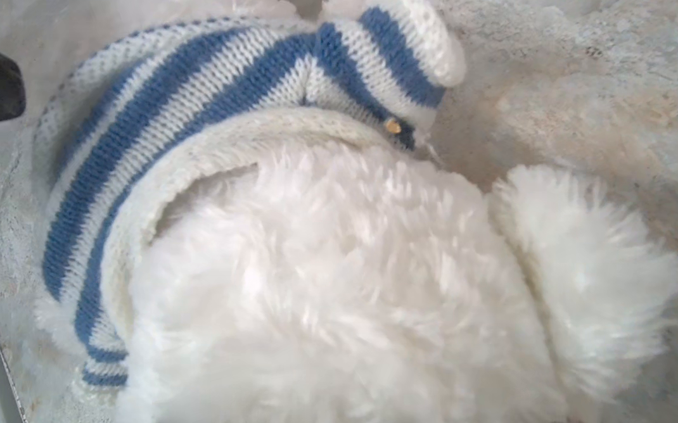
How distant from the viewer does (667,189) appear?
0.15 m

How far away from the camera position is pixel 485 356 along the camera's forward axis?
0.279 ft

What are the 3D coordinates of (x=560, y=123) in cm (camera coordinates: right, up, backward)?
(9.1, 3.3, -17.2)

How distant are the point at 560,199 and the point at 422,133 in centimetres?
4.7

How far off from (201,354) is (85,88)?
84 millimetres

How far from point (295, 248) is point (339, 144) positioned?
0.03 meters

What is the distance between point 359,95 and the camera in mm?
121

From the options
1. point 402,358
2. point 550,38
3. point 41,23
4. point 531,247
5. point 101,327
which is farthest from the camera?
point 41,23

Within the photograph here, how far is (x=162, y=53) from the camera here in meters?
0.12

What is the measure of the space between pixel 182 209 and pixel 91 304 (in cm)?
4.7

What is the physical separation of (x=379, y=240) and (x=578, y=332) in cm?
5.0

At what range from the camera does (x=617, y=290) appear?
94mm

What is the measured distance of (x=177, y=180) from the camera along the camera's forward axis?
0.345ft

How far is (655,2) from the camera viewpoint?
0.558 ft

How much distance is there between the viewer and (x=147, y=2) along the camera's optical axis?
15.0cm

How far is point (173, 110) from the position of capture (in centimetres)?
11.8

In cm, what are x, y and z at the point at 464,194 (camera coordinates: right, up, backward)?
(3.1, 0.4, -10.6)

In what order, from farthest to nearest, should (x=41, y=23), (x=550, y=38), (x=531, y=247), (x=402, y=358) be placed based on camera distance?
(x=41, y=23), (x=550, y=38), (x=531, y=247), (x=402, y=358)

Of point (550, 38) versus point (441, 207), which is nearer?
point (441, 207)

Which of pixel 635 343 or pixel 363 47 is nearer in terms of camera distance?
pixel 635 343

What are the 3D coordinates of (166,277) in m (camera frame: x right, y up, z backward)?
(-0.038, -0.014, -0.096)

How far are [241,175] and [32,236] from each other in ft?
0.86

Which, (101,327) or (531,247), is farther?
(101,327)
